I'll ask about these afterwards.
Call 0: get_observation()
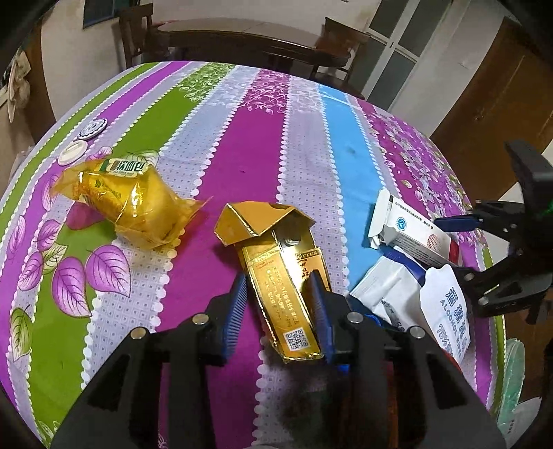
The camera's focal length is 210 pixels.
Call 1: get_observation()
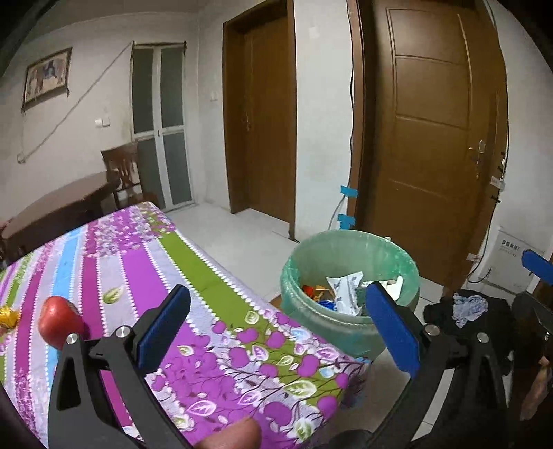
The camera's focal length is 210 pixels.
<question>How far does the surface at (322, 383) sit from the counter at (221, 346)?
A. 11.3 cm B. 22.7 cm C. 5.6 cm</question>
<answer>A</answer>
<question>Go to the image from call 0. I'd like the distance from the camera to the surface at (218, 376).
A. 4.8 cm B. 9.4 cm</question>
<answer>B</answer>
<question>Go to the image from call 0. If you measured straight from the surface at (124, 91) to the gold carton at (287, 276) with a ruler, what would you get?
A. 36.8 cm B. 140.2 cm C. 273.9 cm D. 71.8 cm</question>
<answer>A</answer>
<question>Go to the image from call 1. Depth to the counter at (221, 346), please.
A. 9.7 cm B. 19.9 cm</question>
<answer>B</answer>
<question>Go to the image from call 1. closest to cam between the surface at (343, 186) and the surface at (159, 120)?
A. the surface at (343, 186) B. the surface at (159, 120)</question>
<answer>A</answer>
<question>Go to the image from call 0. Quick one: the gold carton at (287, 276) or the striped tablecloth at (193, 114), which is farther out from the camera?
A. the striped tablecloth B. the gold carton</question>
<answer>A</answer>
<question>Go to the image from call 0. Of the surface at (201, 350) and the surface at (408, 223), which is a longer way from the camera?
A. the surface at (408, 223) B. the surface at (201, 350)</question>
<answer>A</answer>
